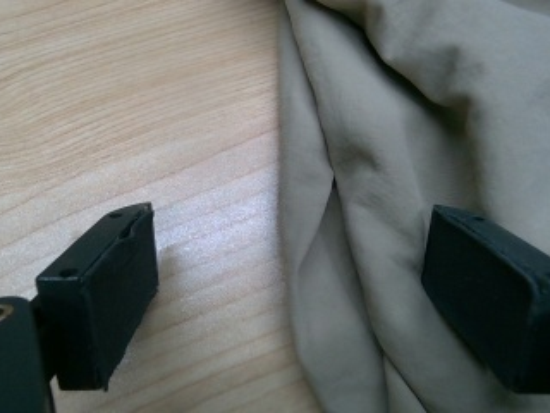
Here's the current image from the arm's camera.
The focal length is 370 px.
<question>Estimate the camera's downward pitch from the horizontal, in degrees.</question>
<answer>65 deg</answer>
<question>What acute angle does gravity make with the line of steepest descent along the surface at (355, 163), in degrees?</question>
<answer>71 deg</answer>
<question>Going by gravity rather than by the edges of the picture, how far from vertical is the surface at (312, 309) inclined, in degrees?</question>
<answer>71 deg</answer>
